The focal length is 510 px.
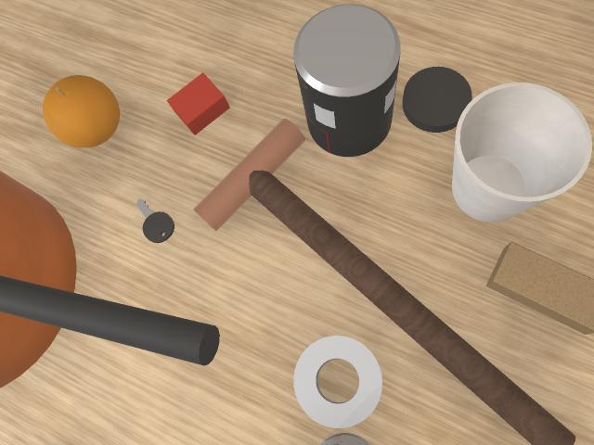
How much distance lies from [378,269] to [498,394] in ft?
0.395

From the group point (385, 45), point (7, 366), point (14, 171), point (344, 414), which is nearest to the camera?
point (385, 45)

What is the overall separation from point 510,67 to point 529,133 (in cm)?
9.8

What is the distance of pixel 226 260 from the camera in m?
0.432

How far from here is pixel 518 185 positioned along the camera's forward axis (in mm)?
417

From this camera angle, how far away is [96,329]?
0.962ft

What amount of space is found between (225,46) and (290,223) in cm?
19.9

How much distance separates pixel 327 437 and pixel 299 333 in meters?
0.080

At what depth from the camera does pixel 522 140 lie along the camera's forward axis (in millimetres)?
395

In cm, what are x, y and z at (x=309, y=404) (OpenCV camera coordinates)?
(0.9, 13.3, 37.4)

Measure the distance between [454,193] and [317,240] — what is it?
11.8 centimetres

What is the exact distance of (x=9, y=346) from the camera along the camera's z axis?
15.00 inches

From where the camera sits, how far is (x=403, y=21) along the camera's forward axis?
18.82 inches

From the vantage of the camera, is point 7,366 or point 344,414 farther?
point 7,366

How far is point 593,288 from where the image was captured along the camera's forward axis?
1.210ft

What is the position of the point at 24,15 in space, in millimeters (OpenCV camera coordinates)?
(-284, -217, 534)

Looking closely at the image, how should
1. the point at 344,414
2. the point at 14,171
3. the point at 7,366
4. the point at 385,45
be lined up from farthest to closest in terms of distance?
the point at 14,171 > the point at 7,366 > the point at 344,414 > the point at 385,45

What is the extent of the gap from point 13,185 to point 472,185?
34.7cm

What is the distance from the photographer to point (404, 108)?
1.462ft

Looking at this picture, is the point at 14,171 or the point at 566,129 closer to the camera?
the point at 566,129

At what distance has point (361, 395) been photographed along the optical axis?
37.2 centimetres

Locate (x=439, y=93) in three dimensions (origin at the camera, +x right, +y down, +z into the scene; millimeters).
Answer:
(122, -111, 439)
